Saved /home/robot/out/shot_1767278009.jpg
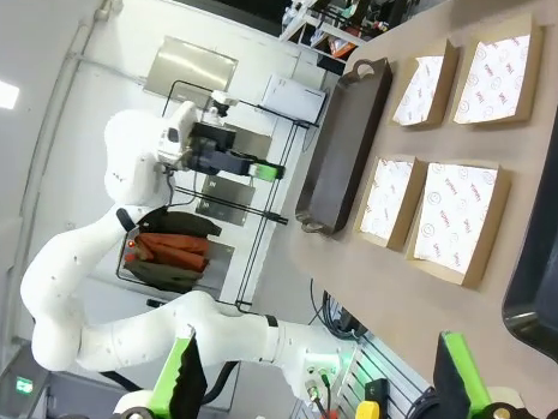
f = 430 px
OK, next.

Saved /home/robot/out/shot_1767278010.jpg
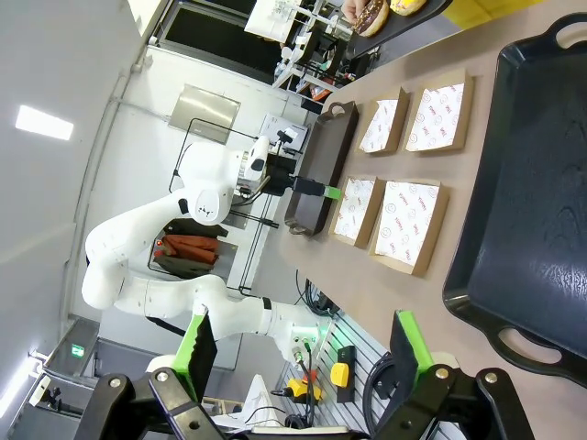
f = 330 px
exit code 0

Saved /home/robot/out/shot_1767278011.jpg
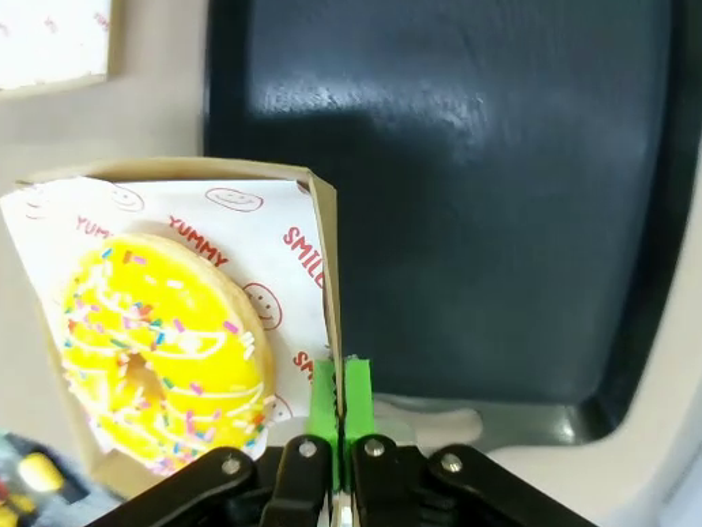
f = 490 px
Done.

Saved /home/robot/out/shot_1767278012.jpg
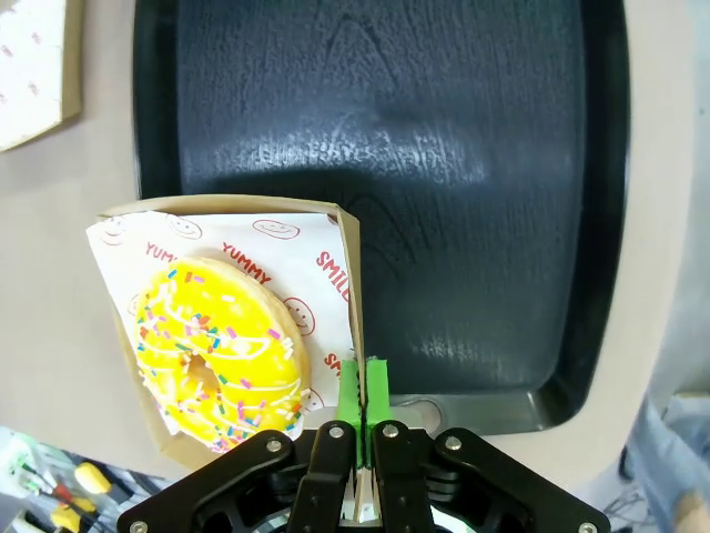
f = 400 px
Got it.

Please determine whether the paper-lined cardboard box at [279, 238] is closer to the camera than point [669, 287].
Yes
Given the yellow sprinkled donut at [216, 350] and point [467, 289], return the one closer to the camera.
The yellow sprinkled donut at [216, 350]
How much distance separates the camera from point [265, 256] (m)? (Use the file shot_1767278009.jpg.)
About 4.42 m
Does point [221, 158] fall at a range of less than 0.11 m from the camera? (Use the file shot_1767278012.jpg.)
No
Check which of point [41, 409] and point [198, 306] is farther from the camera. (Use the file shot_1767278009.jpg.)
Point [41, 409]
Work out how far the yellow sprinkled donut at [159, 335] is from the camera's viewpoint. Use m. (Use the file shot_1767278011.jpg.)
About 0.15 m
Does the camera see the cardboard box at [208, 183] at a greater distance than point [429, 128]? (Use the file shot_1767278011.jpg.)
No
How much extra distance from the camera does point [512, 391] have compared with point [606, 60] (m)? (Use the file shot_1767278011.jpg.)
About 0.08 m
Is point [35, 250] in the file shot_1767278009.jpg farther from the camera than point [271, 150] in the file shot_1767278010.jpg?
Yes
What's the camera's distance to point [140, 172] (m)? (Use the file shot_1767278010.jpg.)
About 3.75 m
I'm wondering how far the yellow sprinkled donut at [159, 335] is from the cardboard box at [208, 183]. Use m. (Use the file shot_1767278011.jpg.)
About 0.05 m
